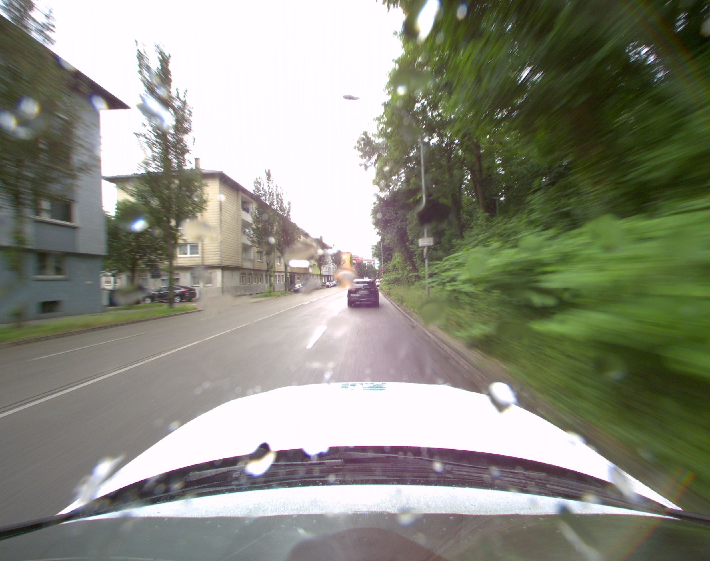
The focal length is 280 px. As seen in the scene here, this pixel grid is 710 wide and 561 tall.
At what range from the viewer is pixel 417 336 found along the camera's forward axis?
7505 millimetres

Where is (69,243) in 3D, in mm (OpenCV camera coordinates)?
(-14663, -1874, 14488)

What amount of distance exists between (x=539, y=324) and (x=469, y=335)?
7.99 ft

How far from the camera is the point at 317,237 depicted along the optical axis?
2505 inches

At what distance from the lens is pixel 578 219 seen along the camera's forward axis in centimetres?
729

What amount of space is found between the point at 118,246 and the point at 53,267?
758 cm

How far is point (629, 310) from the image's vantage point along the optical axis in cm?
180

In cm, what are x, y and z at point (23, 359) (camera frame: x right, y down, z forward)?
(-766, 179, 656)

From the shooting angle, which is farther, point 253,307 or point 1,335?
point 253,307

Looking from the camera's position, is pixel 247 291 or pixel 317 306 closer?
pixel 317 306

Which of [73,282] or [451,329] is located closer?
[451,329]

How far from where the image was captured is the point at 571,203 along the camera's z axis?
845cm

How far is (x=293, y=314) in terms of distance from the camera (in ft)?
42.4

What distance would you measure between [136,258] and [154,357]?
17315mm

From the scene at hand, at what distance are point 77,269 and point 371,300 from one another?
51.7 feet

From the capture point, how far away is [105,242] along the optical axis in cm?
1639

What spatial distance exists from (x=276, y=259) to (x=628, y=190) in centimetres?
4397

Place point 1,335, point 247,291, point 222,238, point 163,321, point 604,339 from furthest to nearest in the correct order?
point 247,291 > point 222,238 > point 163,321 > point 1,335 > point 604,339

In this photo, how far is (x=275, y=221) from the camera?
32.0 m

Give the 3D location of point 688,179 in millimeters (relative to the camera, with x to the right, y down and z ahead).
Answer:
(5410, -1621, 4378)

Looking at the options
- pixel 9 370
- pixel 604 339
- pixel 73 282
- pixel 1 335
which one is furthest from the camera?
pixel 73 282

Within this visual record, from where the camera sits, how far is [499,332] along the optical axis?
456cm

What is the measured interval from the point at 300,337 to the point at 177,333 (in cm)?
428
